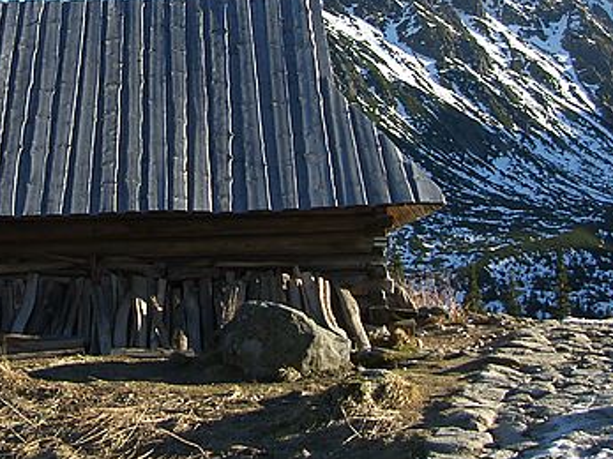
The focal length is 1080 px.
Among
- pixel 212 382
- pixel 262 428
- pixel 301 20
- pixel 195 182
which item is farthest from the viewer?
pixel 301 20

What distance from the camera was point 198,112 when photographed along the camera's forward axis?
46.4ft

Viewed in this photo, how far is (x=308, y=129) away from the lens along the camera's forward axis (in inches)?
542

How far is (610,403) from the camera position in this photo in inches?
358

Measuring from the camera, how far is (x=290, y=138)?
1366 cm

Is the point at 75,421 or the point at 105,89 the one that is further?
the point at 105,89

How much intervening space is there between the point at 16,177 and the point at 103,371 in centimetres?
329

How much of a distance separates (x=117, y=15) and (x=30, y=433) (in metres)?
8.89

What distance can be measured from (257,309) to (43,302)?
11.3 feet

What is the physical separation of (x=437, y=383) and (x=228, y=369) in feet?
6.75

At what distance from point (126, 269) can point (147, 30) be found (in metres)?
4.11

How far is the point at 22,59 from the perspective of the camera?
15.1 metres

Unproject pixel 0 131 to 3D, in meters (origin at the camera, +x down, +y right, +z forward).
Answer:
(-1.28, -3.98, 13.83)

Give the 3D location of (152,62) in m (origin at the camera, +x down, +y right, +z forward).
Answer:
(-2.37, -2.18, 15.04)

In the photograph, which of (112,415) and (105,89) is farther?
(105,89)

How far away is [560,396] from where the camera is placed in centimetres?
966

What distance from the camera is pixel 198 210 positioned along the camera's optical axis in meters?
12.6

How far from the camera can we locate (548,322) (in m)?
16.4

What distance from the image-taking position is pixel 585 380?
34.1 ft

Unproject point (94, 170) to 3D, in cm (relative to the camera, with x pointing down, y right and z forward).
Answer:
(-73, -262, 1318)

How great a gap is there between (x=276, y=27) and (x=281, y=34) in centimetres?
19

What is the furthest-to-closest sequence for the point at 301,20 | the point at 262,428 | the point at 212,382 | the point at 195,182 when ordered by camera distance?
the point at 301,20 → the point at 195,182 → the point at 212,382 → the point at 262,428
